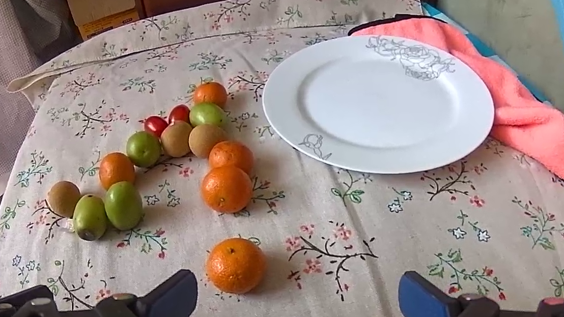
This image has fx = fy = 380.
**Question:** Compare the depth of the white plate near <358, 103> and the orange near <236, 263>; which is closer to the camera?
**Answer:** The orange.

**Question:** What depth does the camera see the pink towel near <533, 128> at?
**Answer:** 28.1 centimetres.

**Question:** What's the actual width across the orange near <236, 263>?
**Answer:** 3.2 centimetres.

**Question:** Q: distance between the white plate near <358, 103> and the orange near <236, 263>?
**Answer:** 19.1 centimetres.

